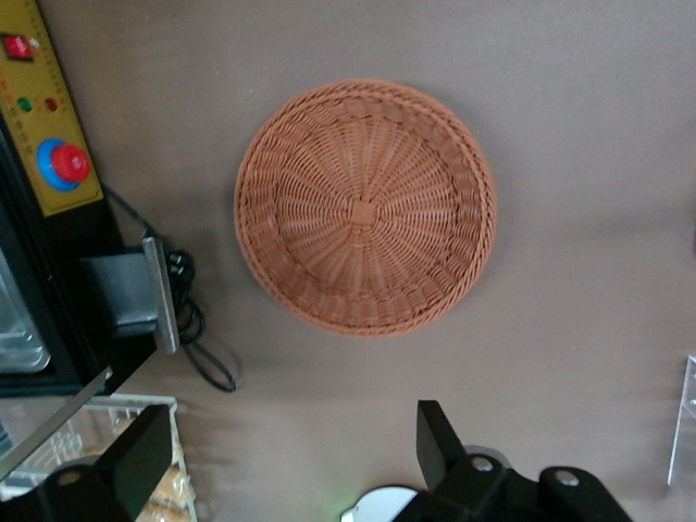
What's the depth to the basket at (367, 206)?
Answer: 51.0 cm.
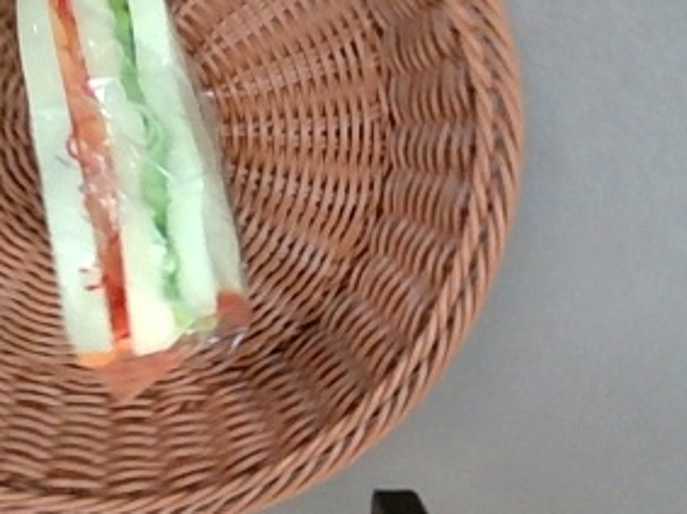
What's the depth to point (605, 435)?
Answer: 42.1 cm.
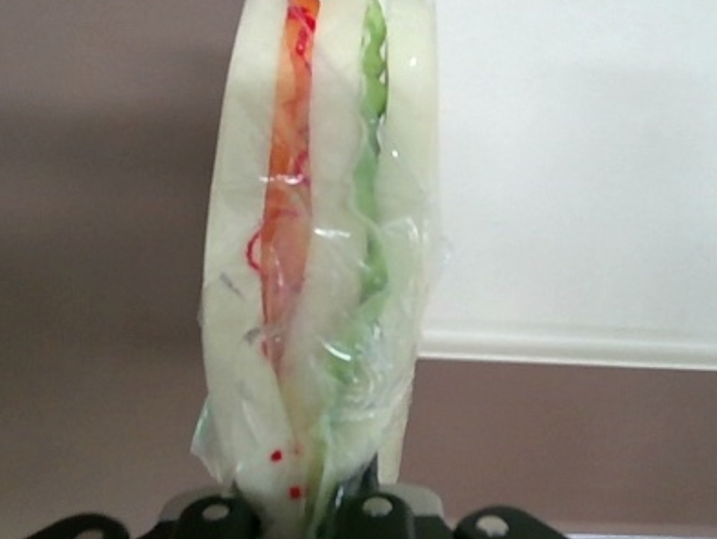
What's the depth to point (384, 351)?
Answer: 15.3 cm.
